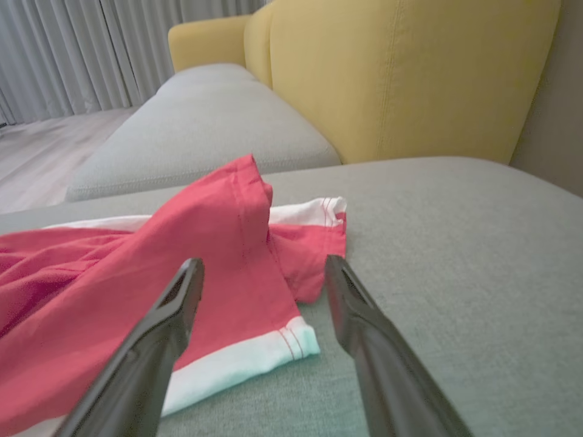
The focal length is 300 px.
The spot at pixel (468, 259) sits 23.8 cm from the camera.
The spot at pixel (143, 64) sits 312.4 cm from the camera.
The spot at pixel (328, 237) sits 24.2 cm from the camera.
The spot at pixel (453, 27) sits 47.7 cm from the camera.
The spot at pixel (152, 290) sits 16.0 cm from the camera.
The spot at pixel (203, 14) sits 306.8 cm from the camera.
